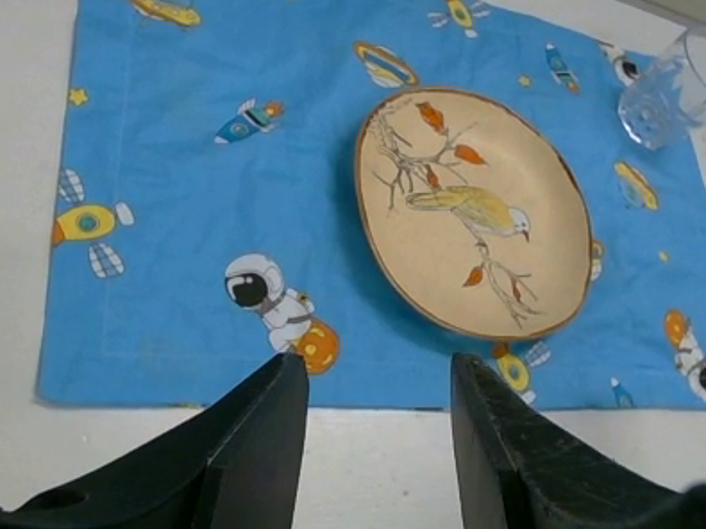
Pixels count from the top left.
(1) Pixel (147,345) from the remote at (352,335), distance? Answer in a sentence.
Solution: I can't answer that: there isn't a remote in the photo.
(2) Find a bird plate. Give the pixel, then the depth in inches.
Solution: (472,218), 19.7 in
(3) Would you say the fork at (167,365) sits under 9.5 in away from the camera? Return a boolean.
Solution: I can't tell, because I don't see any fork.
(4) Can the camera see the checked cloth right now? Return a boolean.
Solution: False
(5) How far back from the lens is pixel (285,83)? Answer in a sentence.
Solution: The z-distance from the camera to pixel (285,83) is 19.2 in.
(6) What's the range from the camera to pixel (231,270)? Answer in a sentence.
Solution: Pixel (231,270) appears at a camera distance of 16.5 in.
